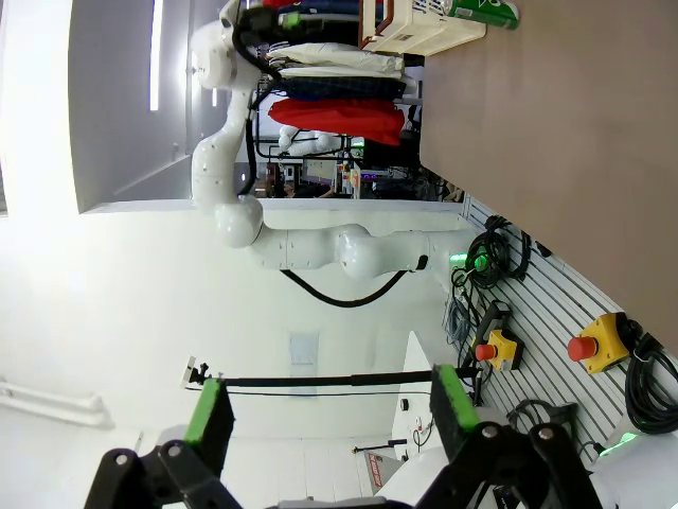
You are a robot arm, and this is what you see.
What depth would a depth sensor at the camera report for pixel 29,144? Don't use digits.
Answer:
One hundred fifty-eight centimetres
depth from camera for pixel 450,234
Don't use digits.
Answer:
One hundred seven centimetres
Tell me which of pixel 128,318 and pixel 135,441 is more distant from the lens.
Answer:
Pixel 135,441
